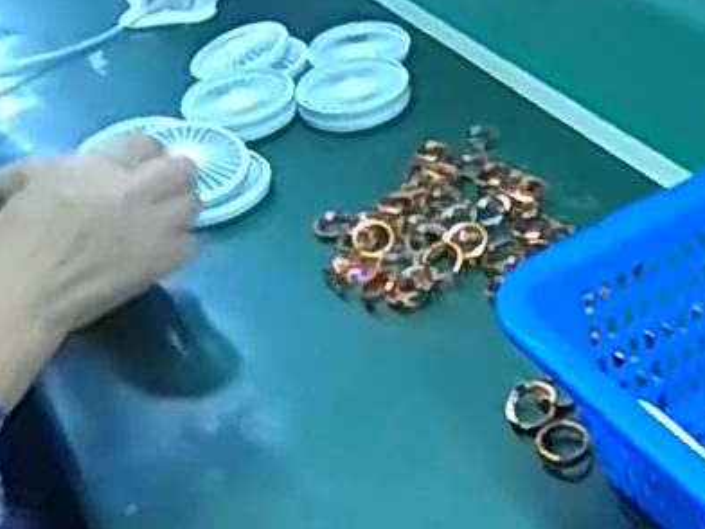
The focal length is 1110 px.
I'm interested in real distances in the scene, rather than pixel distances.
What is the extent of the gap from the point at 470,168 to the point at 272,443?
25.4 cm

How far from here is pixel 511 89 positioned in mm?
853

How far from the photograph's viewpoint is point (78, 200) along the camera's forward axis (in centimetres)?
60.1

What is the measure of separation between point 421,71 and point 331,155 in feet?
0.387

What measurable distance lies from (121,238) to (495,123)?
1.118 ft

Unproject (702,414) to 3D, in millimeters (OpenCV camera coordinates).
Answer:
(183, 79, 567)

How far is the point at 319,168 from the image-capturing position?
2.773 ft

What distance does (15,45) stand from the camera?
3.647 feet

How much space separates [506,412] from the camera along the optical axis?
0.597 m

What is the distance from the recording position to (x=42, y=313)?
0.588 metres

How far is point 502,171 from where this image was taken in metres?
0.772

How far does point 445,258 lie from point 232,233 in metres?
0.168

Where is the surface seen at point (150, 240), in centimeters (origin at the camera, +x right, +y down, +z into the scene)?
(-10.5, -1.4, 60.7)

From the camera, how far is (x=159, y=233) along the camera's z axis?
23.97 inches

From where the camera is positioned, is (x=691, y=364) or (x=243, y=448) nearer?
(x=691, y=364)

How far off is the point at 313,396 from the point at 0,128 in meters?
0.504

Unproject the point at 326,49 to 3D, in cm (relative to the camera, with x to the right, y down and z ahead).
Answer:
(-2.1, -18.6, 95.9)

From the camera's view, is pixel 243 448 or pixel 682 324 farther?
pixel 243 448

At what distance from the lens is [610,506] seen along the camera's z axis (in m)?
0.539

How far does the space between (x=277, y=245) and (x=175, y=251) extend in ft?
0.551
